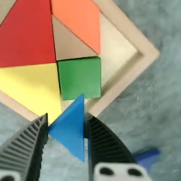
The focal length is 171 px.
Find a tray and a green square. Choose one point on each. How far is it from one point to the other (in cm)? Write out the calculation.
Tray: at (144, 57), depth ≈ 13.5 cm
Green square: at (80, 77), depth ≈ 13.5 cm
Gap across the image ≈ 5.2 cm
Depth gap = 13.5 − 13.5 = 0.0 cm
Straight-line distance = √(gap across the image² + depth gap²) = √(5.2² + 0.0²) = 5.2 cm
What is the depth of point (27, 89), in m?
0.137
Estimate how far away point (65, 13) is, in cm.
11.3
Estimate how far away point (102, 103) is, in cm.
15.0
